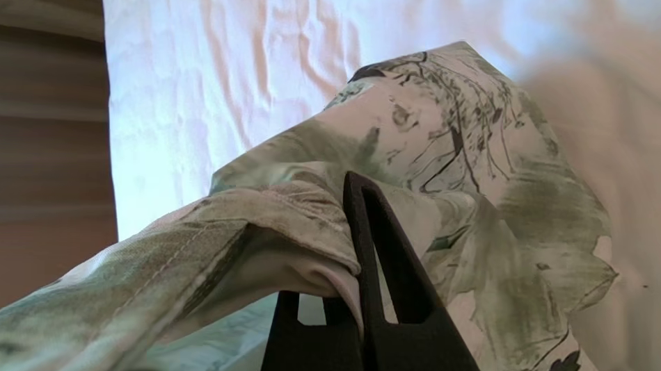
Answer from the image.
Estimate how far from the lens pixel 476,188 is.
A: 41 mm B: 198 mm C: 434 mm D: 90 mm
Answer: B
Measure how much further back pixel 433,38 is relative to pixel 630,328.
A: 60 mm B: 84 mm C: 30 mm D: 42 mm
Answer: B
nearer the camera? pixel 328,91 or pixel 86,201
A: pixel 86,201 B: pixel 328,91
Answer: B
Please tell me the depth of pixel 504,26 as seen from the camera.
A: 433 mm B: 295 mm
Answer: B
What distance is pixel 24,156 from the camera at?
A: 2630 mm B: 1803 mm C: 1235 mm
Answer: C
